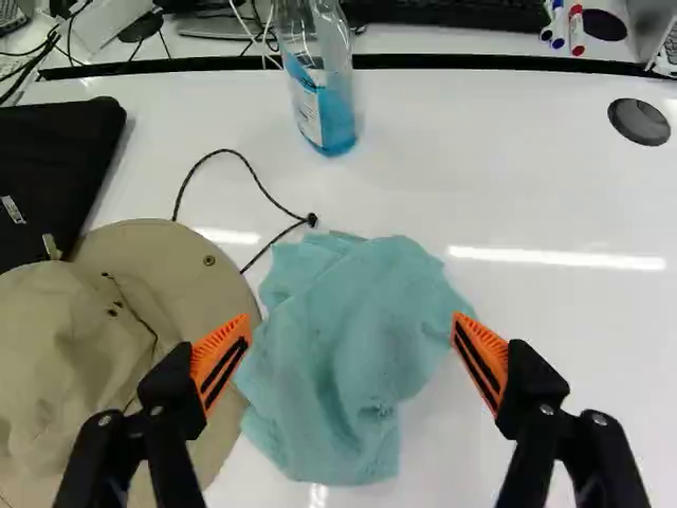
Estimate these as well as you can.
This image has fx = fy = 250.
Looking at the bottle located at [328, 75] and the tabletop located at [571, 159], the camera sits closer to the bottle.
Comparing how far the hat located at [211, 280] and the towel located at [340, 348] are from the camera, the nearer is the towel.
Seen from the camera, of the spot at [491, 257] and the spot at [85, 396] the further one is the spot at [491, 257].
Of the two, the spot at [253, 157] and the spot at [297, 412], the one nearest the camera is the spot at [297, 412].
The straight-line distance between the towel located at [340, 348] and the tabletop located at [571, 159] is 0.383 m.
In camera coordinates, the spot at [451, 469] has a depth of 0.218 m.
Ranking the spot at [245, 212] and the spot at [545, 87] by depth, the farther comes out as the spot at [545, 87].
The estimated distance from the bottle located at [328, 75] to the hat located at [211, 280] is 0.239 m.
